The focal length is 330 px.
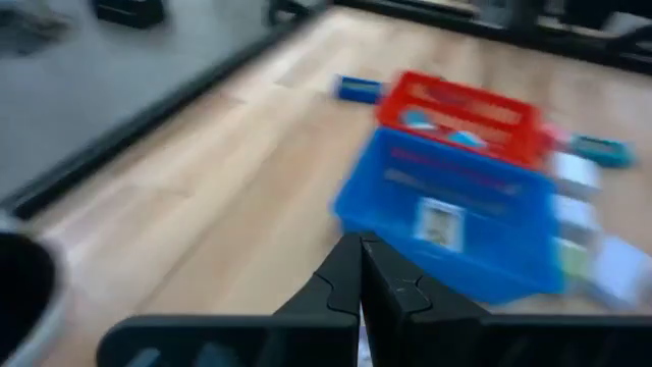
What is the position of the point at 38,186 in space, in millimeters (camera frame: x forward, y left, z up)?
(288, 257, 1)

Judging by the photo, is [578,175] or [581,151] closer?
[578,175]

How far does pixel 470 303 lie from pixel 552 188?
252 millimetres

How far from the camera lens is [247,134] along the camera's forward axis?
0.376 meters

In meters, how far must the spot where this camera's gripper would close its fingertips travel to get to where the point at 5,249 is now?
0.162

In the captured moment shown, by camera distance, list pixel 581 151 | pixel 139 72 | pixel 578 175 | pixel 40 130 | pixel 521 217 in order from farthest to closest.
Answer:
pixel 139 72 > pixel 40 130 > pixel 581 151 > pixel 578 175 > pixel 521 217

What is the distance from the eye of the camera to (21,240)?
0.500 feet

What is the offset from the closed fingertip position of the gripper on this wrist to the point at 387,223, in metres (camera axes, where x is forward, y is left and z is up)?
(0.187, -0.043, -0.014)

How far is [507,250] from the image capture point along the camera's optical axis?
0.924 feet

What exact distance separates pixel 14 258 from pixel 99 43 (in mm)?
2846

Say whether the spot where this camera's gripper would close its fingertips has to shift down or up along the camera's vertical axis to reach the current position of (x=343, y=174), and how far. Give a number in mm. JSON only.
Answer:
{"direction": "up", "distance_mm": 31}

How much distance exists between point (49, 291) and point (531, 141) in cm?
38.3

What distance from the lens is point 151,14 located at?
99.60 inches

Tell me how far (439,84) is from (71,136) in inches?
75.21

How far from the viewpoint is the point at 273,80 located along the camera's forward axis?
46.1 cm

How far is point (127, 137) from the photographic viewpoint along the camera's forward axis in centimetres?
34.4

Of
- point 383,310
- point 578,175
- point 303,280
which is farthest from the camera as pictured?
point 578,175

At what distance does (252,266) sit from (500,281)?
180 mm

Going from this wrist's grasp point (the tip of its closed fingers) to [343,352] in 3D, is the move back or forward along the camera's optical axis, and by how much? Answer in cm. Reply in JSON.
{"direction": "back", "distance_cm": 7.4}

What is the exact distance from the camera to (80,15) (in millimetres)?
2618

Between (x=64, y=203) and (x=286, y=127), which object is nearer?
(x=64, y=203)

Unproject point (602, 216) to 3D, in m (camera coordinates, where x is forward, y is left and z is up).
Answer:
(0.321, -0.269, -0.029)

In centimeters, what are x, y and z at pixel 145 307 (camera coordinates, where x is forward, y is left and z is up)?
(23.5, 13.2, -8.7)

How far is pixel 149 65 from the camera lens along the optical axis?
2.146m

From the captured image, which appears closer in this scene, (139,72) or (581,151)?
(581,151)

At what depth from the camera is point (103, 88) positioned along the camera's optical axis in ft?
6.369

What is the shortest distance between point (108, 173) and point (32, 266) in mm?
183
